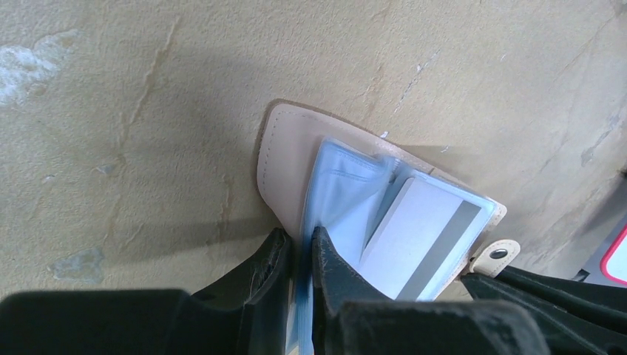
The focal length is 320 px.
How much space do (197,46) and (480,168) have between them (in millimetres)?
200

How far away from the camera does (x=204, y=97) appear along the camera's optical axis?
0.354ft

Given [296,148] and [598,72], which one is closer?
[296,148]

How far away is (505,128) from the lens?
0.704 ft

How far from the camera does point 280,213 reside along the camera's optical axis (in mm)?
139

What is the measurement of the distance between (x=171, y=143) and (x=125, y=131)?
14 millimetres

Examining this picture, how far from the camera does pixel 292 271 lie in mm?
133

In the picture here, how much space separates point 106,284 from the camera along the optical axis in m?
0.125

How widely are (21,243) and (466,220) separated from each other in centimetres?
19.6

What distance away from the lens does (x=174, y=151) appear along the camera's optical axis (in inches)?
4.41

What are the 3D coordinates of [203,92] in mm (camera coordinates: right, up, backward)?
(-39, 30, -107)

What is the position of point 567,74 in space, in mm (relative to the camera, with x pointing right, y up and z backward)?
(174, 74, -220)

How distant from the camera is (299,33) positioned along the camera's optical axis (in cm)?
11.3

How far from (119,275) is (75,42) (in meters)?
0.086

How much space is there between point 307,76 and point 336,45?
0.016 m

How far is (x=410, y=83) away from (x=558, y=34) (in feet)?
0.388

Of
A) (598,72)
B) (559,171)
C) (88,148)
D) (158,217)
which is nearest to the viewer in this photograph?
(88,148)

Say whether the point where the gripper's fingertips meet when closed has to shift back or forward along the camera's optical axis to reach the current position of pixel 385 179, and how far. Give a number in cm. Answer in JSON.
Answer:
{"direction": "forward", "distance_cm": 1.9}

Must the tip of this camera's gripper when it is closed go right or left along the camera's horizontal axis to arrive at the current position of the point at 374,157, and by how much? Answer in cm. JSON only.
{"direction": "right", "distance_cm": 3.6}

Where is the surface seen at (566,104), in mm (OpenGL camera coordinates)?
(190, 58, -241)

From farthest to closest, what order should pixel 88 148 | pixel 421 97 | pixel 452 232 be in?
pixel 452 232, pixel 421 97, pixel 88 148

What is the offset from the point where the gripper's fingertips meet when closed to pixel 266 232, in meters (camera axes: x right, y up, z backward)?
(-0.017, 0.000, -0.005)

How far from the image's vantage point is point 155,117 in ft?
0.339

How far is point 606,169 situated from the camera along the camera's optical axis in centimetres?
37.4

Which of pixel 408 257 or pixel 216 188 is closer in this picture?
pixel 216 188

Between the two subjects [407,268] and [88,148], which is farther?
[407,268]

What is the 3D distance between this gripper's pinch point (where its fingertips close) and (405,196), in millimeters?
64
